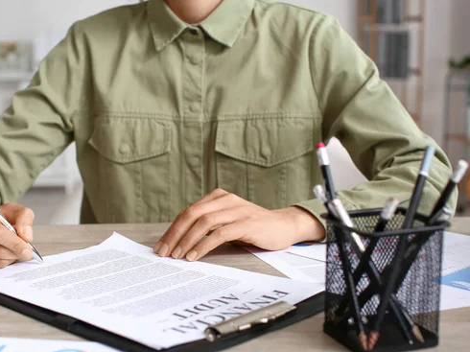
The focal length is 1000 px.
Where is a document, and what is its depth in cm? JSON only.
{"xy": [141, 291], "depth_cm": 100.9}
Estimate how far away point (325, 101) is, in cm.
157.9
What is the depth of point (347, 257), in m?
0.875
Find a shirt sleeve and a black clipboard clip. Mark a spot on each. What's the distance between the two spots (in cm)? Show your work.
Shirt sleeve: pixel (21, 133), depth ≈ 158.7 cm
Black clipboard clip: pixel (248, 320), depth ≈ 90.5 cm
Offset in the image plane ≈ 37.7 cm
Depth offset = 158.7 - 90.5 = 68.2 cm
Straight-line distance = sqrt(offset in the image plane^2 + depth offset^2) = sqrt(37.7^2 + 68.2^2) = 77.9 cm
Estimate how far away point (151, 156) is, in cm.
163.5
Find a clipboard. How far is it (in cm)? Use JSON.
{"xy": [143, 349], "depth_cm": 86.4}
